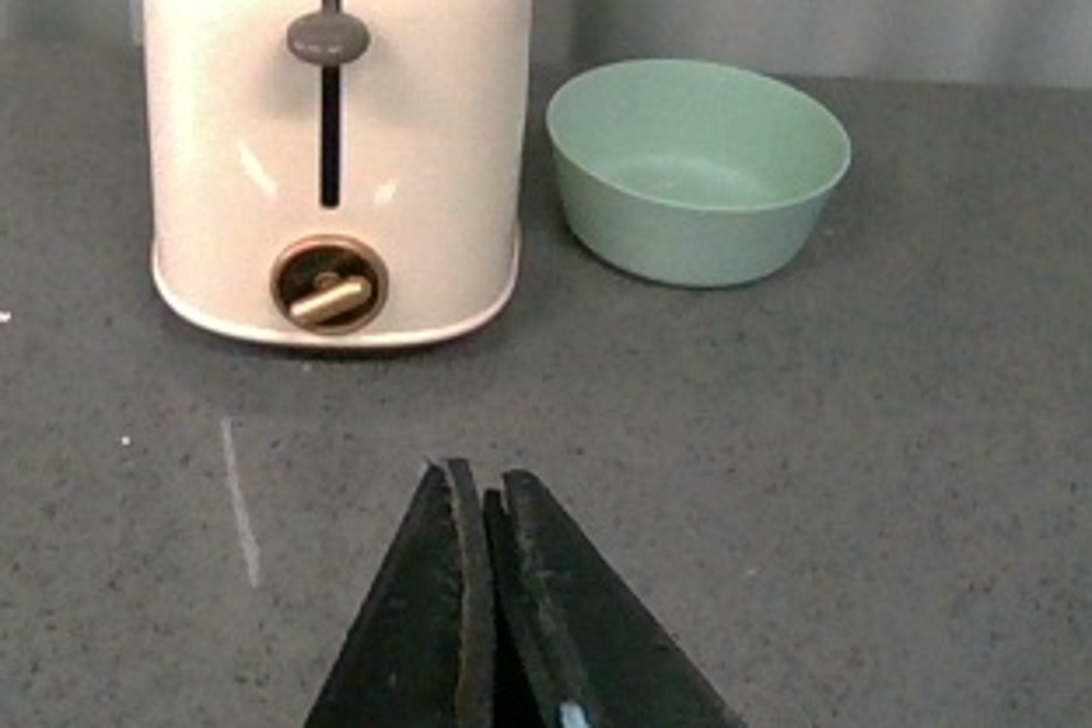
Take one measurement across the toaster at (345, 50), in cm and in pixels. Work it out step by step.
Actual size: about 12.2 cm
Opposite edges: (148, 50), (526, 50)
Apparent size = 526 - 148 = 378 px
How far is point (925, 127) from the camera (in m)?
0.674
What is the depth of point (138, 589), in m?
0.413
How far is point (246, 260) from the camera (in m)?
0.473
